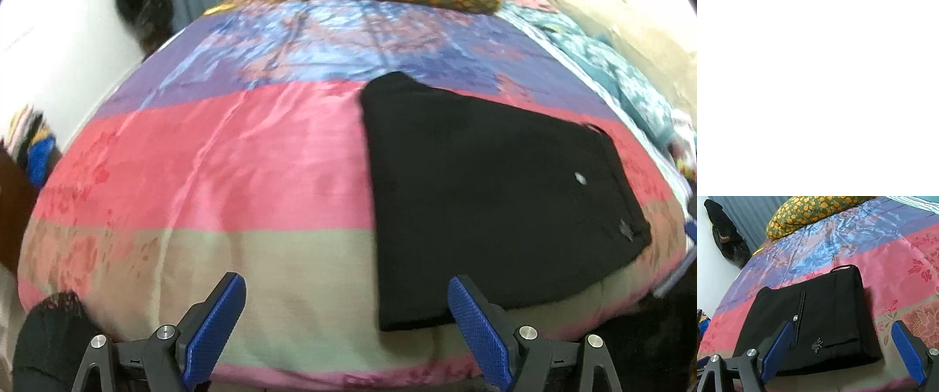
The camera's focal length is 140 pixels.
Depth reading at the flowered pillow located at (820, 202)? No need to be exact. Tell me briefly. Approximately 88 cm.
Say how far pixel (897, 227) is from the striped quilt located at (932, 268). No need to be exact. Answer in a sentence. That's roughly 27 cm.
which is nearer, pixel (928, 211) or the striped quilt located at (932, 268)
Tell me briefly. Going with the striped quilt located at (932, 268).
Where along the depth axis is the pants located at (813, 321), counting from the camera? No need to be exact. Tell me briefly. Around 22 cm.
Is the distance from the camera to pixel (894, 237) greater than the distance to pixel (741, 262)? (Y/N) N
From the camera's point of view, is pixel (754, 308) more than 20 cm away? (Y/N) Y
